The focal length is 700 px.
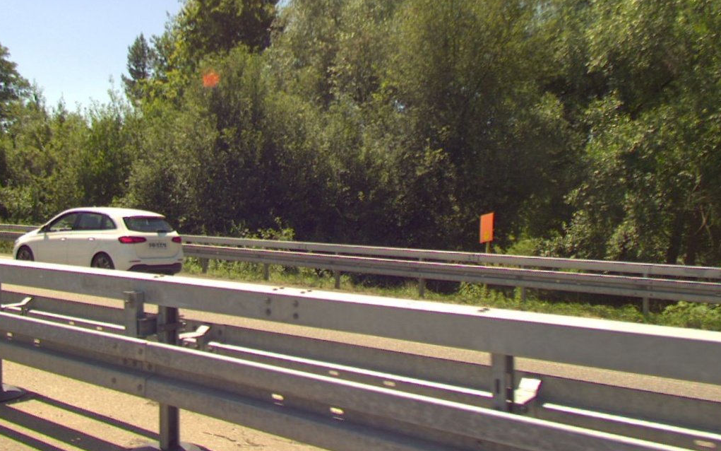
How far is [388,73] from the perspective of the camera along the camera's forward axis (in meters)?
26.0

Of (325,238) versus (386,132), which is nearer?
(325,238)

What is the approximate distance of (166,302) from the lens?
1210 centimetres

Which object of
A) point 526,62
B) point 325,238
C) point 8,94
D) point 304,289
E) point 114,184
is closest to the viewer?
point 304,289

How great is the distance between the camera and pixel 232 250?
1192cm

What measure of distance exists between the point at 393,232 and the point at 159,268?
12447 millimetres

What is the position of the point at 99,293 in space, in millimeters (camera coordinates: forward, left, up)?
(12740, 4890, -1267)

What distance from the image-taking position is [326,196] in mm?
22253

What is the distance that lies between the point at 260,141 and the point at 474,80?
23.8 feet

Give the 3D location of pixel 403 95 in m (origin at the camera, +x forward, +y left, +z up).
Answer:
(24.97, -1.43, 4.39)

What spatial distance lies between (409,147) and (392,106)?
3.78 metres

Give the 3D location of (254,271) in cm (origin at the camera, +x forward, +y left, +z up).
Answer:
(1265, 191, -82)

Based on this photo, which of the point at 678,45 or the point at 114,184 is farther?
the point at 114,184

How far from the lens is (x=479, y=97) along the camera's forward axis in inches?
897

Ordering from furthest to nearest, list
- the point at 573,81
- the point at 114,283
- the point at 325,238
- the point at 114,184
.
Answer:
the point at 573,81
the point at 114,184
the point at 325,238
the point at 114,283

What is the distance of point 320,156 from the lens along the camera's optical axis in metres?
22.7

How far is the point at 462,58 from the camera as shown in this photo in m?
23.4

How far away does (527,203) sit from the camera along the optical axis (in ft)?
82.0

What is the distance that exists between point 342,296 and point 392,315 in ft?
9.58

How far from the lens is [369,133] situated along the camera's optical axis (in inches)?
925

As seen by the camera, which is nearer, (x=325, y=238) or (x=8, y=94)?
(x=325, y=238)

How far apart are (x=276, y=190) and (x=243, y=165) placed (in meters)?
1.58

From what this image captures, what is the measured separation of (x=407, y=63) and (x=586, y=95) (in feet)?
46.4
